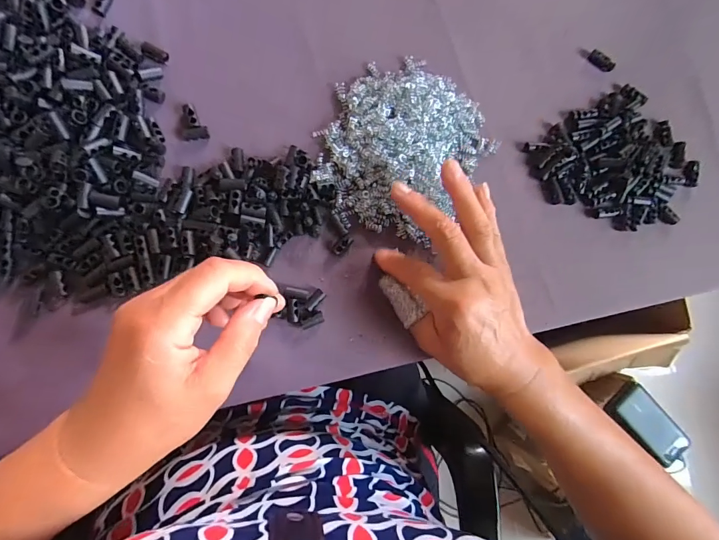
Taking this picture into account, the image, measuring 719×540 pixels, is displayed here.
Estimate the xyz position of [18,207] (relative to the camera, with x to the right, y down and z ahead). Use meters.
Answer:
(-0.232, -0.043, 0.262)

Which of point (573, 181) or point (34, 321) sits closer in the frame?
point (34, 321)

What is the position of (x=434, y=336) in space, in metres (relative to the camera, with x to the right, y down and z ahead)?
(0.055, 0.049, 0.283)

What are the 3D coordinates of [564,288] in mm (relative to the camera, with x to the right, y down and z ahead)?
(179, 16, 338)

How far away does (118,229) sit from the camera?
0.916 feet

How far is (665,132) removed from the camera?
36.5 cm

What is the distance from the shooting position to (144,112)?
289mm

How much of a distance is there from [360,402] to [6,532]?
27.5 centimetres

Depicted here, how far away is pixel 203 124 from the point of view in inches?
11.87

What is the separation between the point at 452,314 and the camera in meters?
0.26

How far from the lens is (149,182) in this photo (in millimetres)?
285

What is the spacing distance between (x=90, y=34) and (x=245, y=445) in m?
0.33

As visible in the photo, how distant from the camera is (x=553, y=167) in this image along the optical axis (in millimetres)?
338

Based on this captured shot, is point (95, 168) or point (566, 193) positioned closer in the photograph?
point (95, 168)

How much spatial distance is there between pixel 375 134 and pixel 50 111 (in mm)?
230

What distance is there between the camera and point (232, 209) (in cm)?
28.5

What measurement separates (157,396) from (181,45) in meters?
0.27

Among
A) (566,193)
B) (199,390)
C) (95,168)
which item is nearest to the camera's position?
(199,390)

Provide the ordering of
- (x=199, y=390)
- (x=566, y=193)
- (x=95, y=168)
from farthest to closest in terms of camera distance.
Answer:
1. (x=566, y=193)
2. (x=95, y=168)
3. (x=199, y=390)

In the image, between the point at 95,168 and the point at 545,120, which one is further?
the point at 545,120

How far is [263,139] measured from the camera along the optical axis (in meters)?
0.31

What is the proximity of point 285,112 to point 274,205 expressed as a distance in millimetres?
82

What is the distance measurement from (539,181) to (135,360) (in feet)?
1.09
